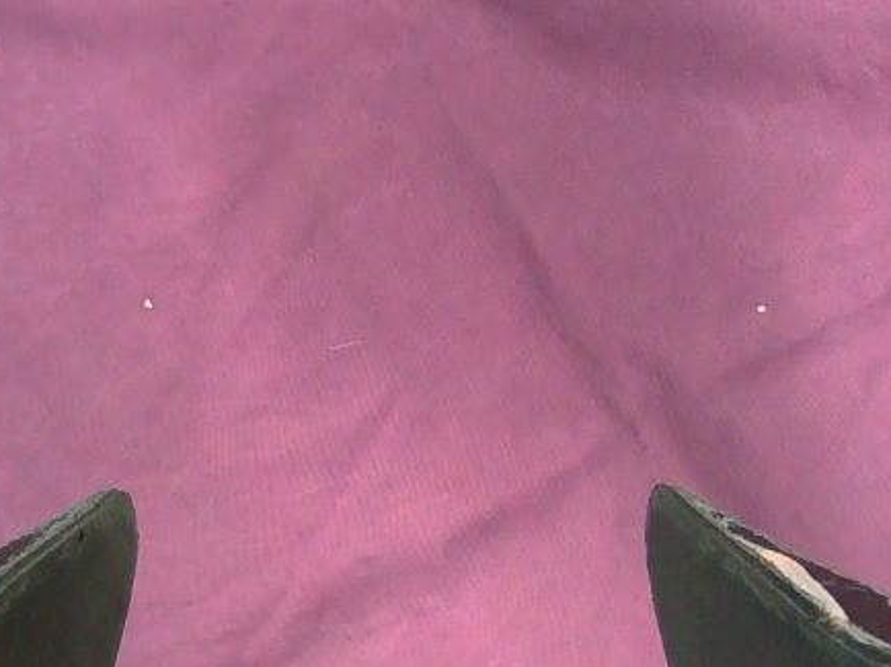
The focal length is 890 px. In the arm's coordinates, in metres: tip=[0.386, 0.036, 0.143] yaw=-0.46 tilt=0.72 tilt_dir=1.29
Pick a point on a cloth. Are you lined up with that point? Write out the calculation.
Cloth: at (380, 224)
Going straight down, the gripper lands at: (454, 385)
Offset right in the picture ≈ -0.022 m
Offset up in the picture ≈ 0.048 m
Picture right, in the arm's axes = (cos(yaw), sin(yaw)) = (cos(-0.46), sin(-0.46)) = (0.896, -0.444)
Picture up, in the arm's axes = (-sin(yaw), cos(yaw)) = (0.444, 0.896)
Move = offset right × picture right + offset up × picture up = -0.022 × (0.896, -0.444) + 0.048 × (0.444, 0.896) = (0.002, 0.053) m
Goal = tip + move = (0.386, 0.036) + (0.002, 0.053) = (0.388, 0.089) m
Distance to move = √(0.002² + 0.053²) = 0.053 m
Lined up (within 0.02 m)? 0.053 ≥ 0.02, so no
